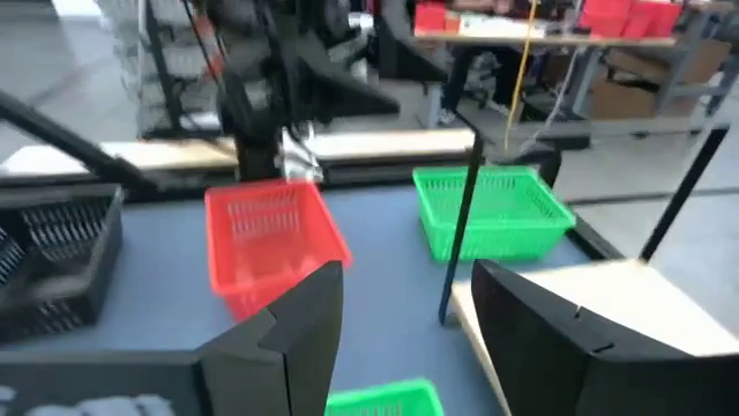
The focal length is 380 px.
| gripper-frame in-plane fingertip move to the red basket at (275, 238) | left: 0.117 m, down: 0.121 m |
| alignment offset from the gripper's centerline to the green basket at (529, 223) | right: 0.153 m, down: 0.092 m |
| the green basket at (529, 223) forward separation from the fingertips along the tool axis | 0.258 m |
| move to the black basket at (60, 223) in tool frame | left: 0.332 m, down: 0.092 m, forward: 0.258 m |
